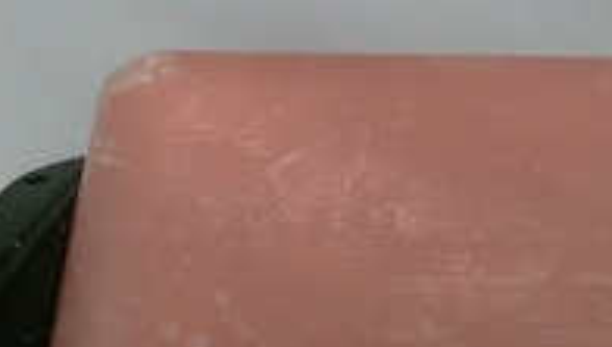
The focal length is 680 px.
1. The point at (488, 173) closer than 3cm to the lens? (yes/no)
No.
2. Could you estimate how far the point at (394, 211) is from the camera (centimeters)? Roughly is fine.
7
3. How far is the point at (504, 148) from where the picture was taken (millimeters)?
74
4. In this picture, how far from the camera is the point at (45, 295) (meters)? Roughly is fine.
0.08
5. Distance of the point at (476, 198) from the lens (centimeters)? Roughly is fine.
7
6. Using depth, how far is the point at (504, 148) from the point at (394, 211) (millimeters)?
15
